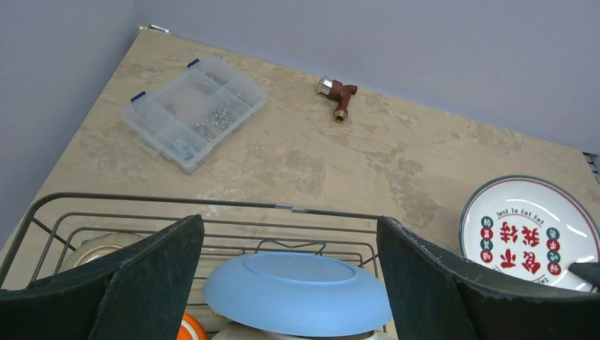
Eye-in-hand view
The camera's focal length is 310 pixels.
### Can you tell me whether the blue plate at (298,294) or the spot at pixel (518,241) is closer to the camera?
the blue plate at (298,294)

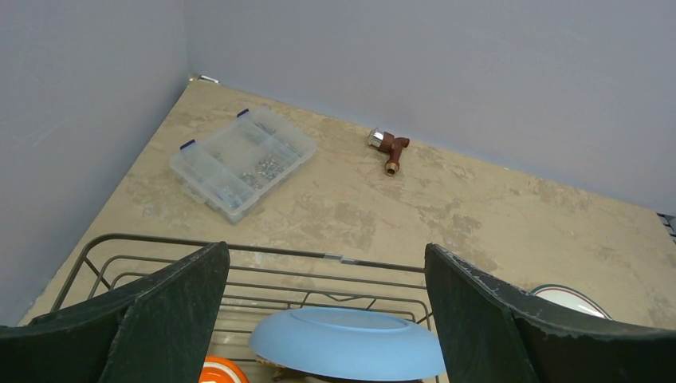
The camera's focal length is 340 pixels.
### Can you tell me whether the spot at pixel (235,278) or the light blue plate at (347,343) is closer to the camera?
the light blue plate at (347,343)

